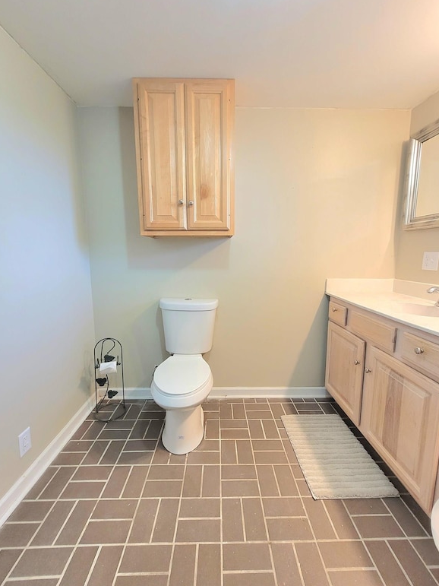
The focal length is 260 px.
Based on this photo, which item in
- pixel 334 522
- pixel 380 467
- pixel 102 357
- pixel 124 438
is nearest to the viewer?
pixel 334 522

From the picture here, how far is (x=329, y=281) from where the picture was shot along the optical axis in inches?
78.7

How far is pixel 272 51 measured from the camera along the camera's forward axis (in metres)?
1.32

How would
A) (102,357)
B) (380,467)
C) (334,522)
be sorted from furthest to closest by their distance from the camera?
1. (102,357)
2. (380,467)
3. (334,522)

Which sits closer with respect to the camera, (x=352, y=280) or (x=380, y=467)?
(x=380, y=467)

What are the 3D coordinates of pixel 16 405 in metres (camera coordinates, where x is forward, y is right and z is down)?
(1.31, -0.99, 0.55)

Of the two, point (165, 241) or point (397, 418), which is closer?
point (397, 418)

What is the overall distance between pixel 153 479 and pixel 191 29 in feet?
7.39

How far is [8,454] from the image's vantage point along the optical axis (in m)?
1.26

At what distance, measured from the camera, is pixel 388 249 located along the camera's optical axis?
6.46 feet

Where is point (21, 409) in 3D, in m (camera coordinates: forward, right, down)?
(1.34, -0.99, 0.58)

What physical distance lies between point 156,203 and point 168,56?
0.76 meters

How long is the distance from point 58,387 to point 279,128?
2283mm

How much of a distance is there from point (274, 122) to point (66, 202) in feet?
5.03

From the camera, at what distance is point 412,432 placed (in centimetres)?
114

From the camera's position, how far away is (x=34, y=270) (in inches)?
56.1

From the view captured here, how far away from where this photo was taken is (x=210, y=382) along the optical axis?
1.61 metres

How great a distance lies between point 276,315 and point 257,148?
1254 millimetres

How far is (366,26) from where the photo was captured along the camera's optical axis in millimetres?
1157

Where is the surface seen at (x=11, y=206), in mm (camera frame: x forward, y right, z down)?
(1273, -997, -418)

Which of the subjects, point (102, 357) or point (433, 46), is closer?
point (433, 46)

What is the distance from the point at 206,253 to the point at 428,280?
5.05 feet

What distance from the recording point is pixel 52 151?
5.17 ft
